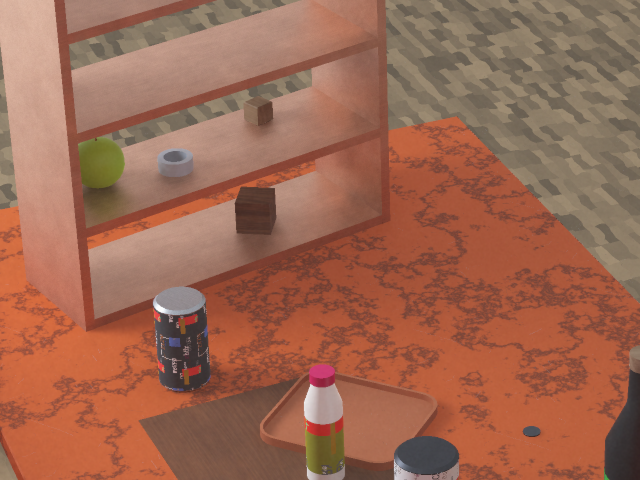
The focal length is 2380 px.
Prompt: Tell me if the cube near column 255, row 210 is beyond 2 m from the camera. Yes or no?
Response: yes

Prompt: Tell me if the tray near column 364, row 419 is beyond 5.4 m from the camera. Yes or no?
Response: no

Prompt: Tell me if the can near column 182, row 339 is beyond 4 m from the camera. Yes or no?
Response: no

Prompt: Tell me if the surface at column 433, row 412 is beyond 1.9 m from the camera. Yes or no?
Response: yes

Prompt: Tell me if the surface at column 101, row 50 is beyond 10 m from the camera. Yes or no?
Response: no

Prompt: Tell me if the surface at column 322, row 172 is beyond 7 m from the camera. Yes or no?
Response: no

